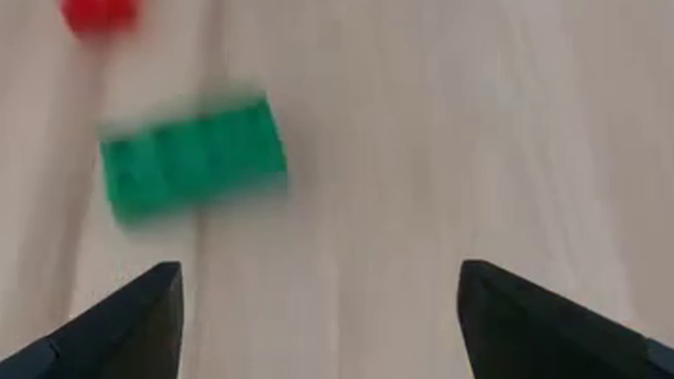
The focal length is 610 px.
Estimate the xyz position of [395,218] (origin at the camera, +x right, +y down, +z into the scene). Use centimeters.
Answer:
(1.9, 1.0, 21.9)

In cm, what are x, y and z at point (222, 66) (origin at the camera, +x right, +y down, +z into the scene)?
(-4.8, -5.1, 24.9)

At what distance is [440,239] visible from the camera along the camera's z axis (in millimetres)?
215

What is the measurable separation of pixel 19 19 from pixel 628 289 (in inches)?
10.61

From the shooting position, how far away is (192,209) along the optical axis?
21.9 centimetres

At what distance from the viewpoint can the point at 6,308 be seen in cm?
20.4

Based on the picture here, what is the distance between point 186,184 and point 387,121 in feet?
0.266

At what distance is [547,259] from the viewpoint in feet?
0.697

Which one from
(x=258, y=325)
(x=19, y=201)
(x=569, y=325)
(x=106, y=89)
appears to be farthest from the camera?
(x=106, y=89)

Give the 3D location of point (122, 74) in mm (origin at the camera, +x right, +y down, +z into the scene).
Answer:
(-92, -49, 248)

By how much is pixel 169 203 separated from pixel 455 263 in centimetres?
10.0

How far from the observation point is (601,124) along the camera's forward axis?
0.235m

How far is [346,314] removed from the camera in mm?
204

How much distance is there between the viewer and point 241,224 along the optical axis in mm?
218

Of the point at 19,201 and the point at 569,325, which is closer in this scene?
the point at 569,325

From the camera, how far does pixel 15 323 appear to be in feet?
0.661

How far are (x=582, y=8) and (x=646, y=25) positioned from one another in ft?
0.080

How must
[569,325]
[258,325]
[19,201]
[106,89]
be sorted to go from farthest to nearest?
[106,89]
[19,201]
[258,325]
[569,325]

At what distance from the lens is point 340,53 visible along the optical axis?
9.88 inches

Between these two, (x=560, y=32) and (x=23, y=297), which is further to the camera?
(x=560, y=32)

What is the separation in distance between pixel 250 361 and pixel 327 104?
4.04 inches

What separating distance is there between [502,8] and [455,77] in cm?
4.1

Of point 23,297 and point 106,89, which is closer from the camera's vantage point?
point 23,297
